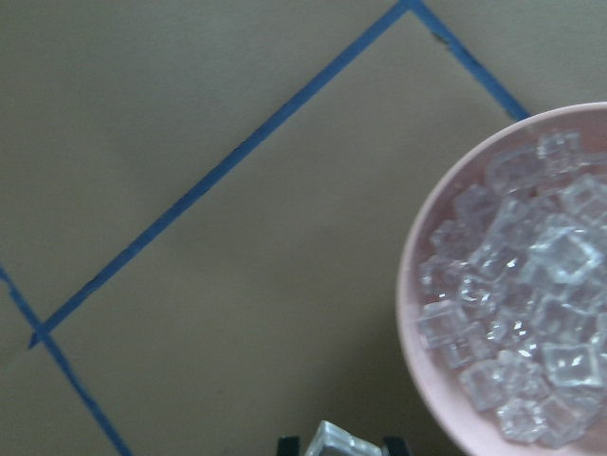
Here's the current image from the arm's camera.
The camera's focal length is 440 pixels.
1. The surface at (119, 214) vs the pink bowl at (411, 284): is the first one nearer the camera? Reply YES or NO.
NO
